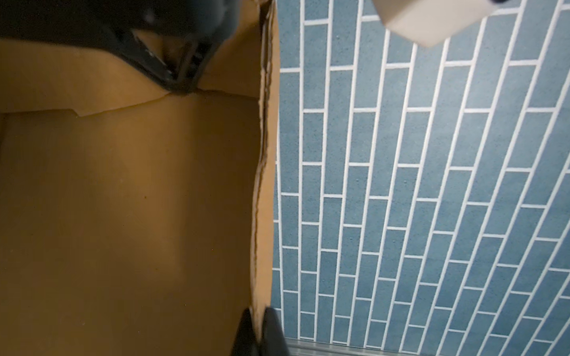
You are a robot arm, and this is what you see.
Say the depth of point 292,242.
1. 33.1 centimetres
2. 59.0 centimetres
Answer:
2.
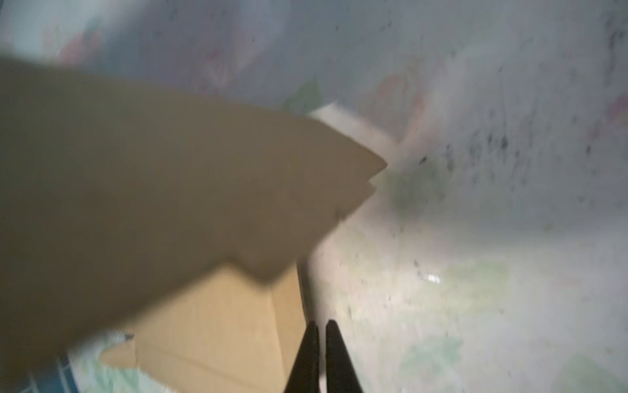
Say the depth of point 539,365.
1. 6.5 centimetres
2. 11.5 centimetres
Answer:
2.
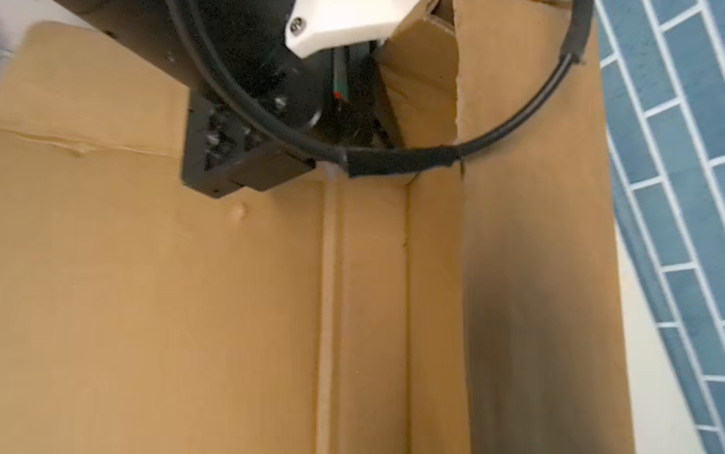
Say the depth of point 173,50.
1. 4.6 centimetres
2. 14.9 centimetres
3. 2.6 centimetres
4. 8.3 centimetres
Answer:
2.
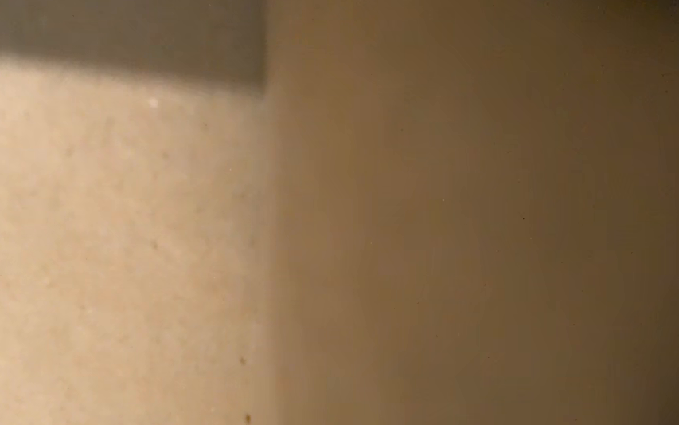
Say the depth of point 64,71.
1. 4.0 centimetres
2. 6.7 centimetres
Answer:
2.
